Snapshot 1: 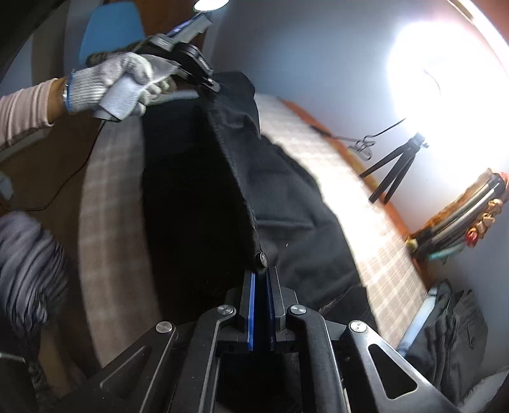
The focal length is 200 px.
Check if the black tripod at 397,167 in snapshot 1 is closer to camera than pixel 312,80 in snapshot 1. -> yes
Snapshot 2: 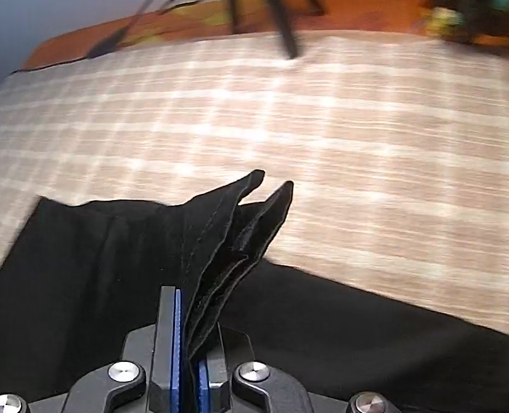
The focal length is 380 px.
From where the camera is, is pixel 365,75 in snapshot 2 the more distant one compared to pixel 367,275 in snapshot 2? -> yes
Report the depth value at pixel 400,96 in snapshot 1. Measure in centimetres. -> 31.4 centimeters
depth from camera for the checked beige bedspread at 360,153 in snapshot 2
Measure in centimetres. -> 25.9 centimeters
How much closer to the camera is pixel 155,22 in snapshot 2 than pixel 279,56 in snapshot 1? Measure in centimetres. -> 21.6 centimeters
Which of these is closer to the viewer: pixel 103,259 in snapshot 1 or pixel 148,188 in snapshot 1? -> pixel 103,259 in snapshot 1
